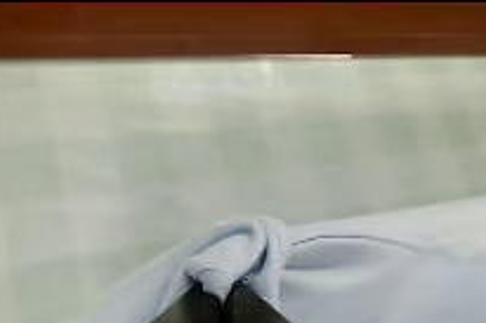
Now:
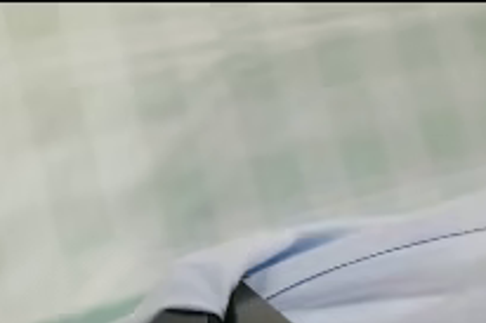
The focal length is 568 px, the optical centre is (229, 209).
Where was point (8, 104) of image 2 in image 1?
out of view
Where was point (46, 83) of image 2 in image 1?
out of view
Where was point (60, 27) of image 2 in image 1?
out of view
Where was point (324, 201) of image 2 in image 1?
out of view
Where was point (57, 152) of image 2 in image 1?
out of view
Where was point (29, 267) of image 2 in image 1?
out of view
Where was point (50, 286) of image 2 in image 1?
out of view
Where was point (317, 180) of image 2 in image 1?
out of view
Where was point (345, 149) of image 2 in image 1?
out of view
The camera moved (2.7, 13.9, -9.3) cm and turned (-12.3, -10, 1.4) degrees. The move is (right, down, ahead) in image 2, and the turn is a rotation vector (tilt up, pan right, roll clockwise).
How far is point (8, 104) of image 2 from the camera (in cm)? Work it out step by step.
Match in image 1: out of view, so can't triangulate
Depth: about 41.2 cm
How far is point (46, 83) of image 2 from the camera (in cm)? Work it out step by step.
Match in image 1: out of view, so can't triangulate
Depth: about 42.0 cm
